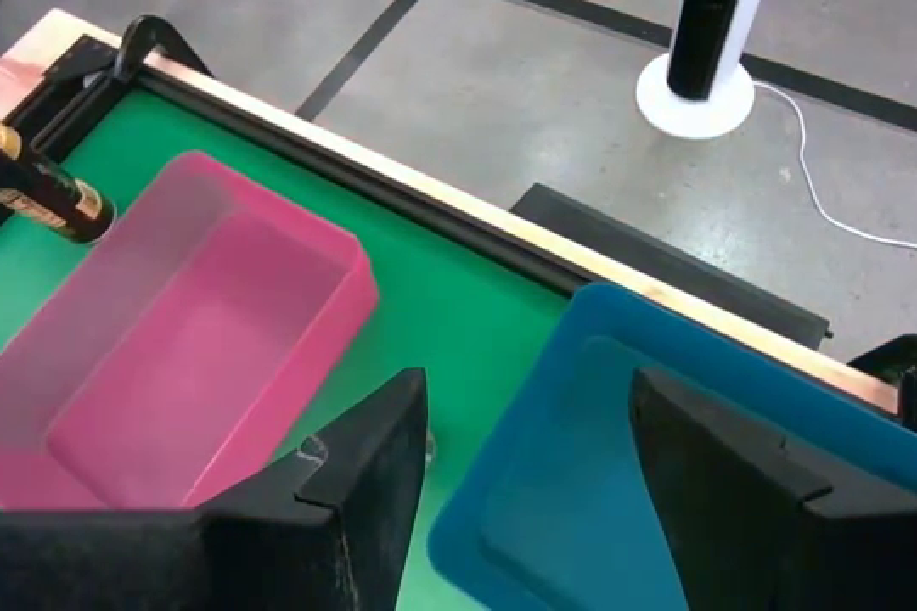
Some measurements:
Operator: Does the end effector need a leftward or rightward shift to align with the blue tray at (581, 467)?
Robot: Right for the blue tray at (581, 467).
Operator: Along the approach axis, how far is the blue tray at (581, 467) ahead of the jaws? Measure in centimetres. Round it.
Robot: That'd be 20 cm.
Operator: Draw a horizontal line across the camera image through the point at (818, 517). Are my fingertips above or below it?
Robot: In the camera image, the fingertips are above the point at (818, 517).
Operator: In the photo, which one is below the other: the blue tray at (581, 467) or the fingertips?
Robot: The blue tray at (581, 467) appears below the fingertips in the photo.
